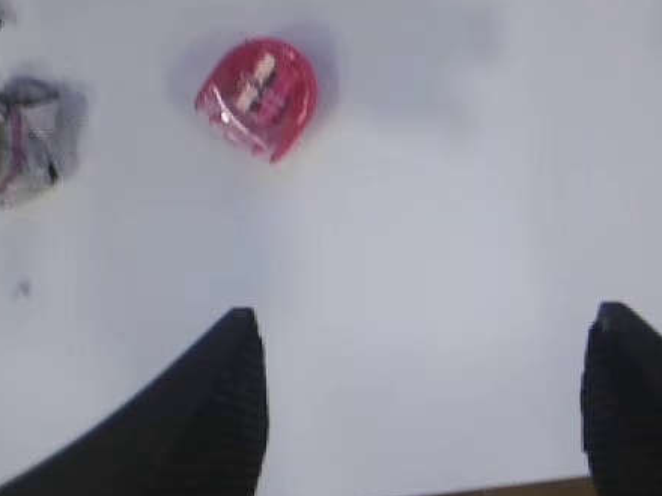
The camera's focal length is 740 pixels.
the pink sharpener camera depth	26.3cm
the pink sharpener sideways correction	Left by 5.6cm
axial distance tip to the paper scrap	13.8cm
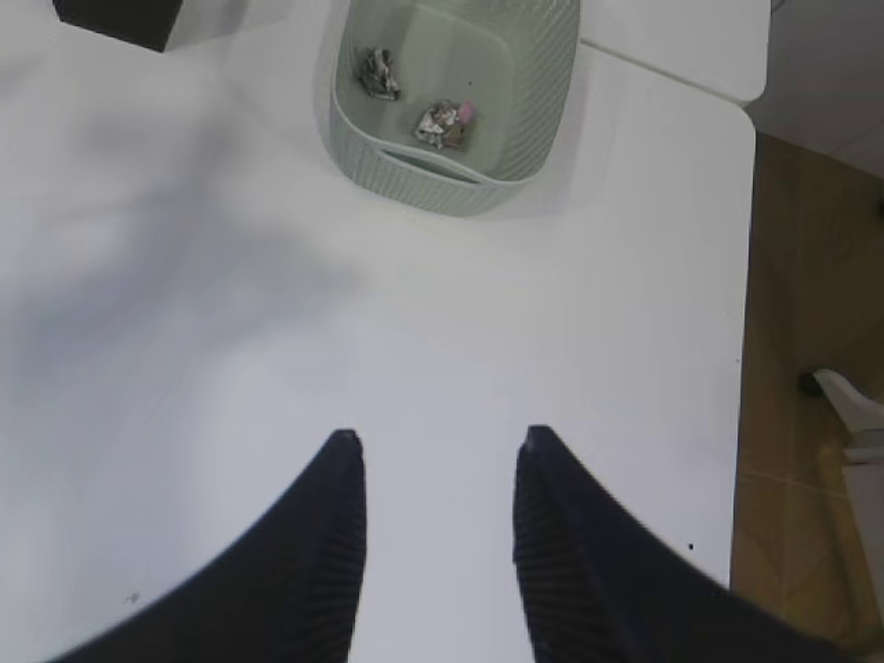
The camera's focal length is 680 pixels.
the basket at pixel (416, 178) camera depth	44.4cm
the basket sideways correction	Left by 0.8cm
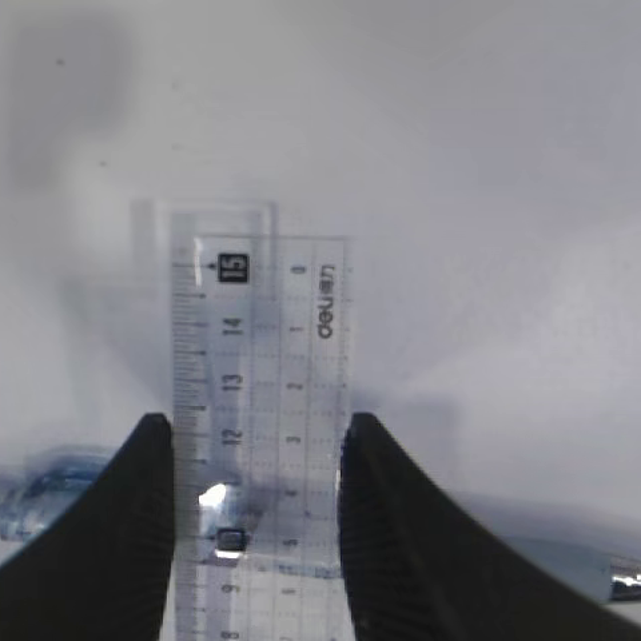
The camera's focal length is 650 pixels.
the ruler at pixel (258, 306) camera depth	13.2cm
the blue pen at pixel (44, 488) sideways correction	Left by 4.5cm
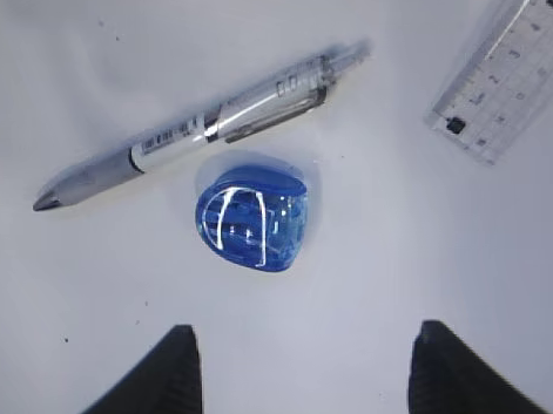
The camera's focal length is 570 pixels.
the sharpener camera depth	21.1cm
the sharpener sideways correction	Left by 1.5cm
